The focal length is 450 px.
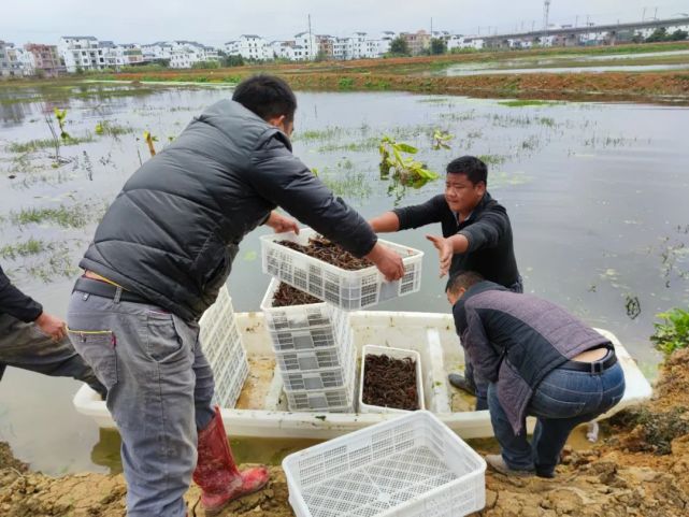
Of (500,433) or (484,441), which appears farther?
(484,441)

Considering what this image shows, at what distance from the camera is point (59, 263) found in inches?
248

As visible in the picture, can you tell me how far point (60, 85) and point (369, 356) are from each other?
55290 millimetres

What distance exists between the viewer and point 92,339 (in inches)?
63.6

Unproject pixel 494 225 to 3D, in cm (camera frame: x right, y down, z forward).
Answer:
(88, -20, 266)

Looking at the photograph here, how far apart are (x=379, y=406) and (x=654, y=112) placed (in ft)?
54.1

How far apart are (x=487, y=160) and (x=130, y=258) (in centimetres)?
981

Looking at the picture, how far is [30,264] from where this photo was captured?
630 cm

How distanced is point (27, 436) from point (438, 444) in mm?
3153

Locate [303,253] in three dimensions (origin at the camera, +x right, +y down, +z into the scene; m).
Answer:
(-0.25, -0.03, 2.81)

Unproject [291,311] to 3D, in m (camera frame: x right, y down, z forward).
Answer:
(-0.33, 0.33, 2.86)

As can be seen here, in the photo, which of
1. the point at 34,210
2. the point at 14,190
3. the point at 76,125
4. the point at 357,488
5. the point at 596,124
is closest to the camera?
the point at 357,488

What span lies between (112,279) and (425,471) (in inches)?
75.8

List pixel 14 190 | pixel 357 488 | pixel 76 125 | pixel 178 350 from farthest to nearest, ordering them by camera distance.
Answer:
1. pixel 76 125
2. pixel 14 190
3. pixel 357 488
4. pixel 178 350

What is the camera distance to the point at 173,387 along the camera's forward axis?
1683mm

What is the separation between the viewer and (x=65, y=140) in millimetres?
15062

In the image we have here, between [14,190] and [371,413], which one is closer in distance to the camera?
[371,413]

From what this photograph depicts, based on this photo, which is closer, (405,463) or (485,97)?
(405,463)

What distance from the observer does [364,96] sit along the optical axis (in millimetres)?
27109

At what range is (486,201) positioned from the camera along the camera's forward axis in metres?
2.86

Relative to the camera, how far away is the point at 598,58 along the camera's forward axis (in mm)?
40906

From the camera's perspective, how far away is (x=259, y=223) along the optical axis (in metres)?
1.89

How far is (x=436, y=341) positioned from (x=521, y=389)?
67.7 inches
